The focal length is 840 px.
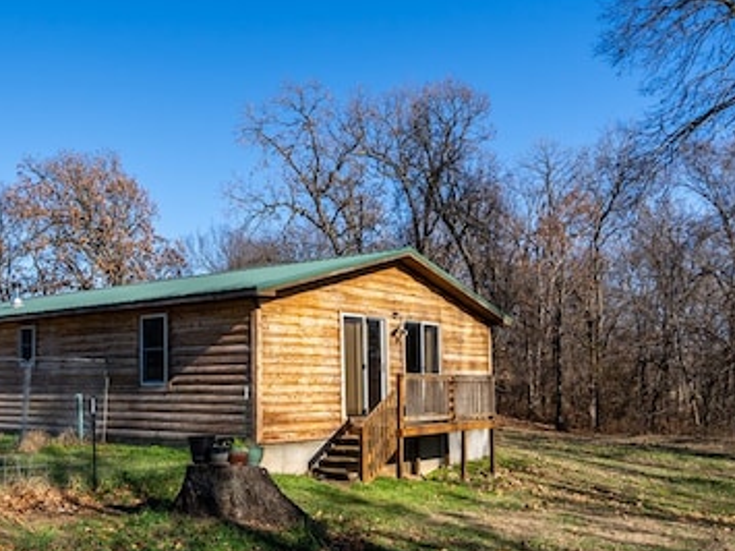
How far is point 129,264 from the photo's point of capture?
43.3m

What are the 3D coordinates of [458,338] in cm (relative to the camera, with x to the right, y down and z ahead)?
(211, 150, 2018)

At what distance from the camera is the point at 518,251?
1488 inches

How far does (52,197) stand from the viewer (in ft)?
141

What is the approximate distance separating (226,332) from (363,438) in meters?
3.05

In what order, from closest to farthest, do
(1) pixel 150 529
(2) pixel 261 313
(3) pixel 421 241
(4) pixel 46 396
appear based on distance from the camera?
(1) pixel 150 529 < (2) pixel 261 313 < (4) pixel 46 396 < (3) pixel 421 241

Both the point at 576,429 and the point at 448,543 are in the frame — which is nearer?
the point at 448,543

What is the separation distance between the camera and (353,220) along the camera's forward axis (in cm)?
3978

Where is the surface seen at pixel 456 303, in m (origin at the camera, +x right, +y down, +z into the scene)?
(2.05, 0.67, 20.14)

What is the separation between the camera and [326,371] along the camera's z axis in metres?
15.9

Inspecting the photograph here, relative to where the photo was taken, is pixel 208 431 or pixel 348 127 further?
pixel 348 127

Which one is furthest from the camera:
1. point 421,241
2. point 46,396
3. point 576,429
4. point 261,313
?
point 421,241

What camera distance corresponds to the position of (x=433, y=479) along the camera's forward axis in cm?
1652

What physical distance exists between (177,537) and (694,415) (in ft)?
88.1

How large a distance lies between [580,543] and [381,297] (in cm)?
745

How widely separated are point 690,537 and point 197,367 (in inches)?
329

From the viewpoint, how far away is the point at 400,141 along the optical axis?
38987 mm

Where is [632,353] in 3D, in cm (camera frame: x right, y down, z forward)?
(1017, 304, 3397)

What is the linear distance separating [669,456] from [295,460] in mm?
12034

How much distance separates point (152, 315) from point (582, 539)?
884cm

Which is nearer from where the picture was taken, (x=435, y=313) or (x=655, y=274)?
(x=435, y=313)

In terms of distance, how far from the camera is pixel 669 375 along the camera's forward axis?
33.9 metres

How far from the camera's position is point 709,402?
103 ft
